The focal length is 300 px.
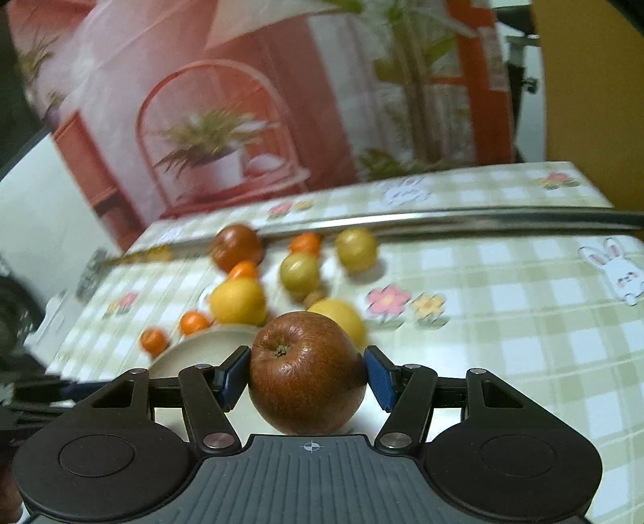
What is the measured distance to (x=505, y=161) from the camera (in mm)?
547

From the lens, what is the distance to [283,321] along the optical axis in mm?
133

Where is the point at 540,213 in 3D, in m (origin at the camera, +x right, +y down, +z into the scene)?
(0.255, -0.077, 0.255)

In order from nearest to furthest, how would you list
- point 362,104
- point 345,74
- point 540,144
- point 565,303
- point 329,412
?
point 329,412
point 565,303
point 345,74
point 362,104
point 540,144

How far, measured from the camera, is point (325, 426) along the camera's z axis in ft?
0.377

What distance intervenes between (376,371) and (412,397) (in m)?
0.037

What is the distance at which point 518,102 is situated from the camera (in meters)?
0.608

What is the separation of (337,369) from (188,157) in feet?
2.406

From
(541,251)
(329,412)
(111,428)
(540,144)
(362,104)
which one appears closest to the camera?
(111,428)

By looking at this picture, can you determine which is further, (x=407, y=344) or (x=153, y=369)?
(x=153, y=369)

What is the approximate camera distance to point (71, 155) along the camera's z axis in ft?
2.162

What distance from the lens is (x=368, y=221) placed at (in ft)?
1.105

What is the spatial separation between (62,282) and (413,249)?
1.599 metres

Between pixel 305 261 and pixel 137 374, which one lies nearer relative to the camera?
pixel 137 374

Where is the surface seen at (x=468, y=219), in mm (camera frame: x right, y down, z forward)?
(172, -69, 291)

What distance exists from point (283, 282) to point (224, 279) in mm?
121

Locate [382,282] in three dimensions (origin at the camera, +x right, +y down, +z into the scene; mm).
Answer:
(74, 0, 301)

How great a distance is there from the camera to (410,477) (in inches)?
1.81

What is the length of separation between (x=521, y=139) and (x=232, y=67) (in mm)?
881

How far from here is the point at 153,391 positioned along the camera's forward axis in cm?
8.2

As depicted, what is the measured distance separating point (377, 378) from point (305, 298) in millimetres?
180

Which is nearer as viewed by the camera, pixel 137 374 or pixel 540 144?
pixel 137 374

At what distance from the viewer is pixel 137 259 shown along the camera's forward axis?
0.524 metres
